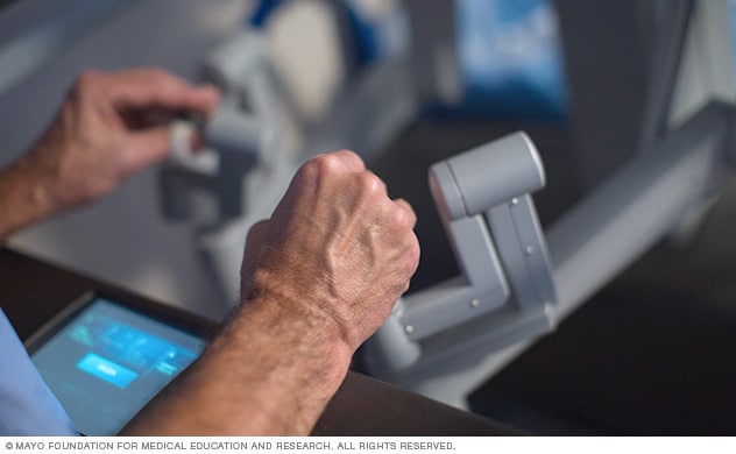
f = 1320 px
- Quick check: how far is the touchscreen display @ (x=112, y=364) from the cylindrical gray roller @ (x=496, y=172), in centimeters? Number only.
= 24.8
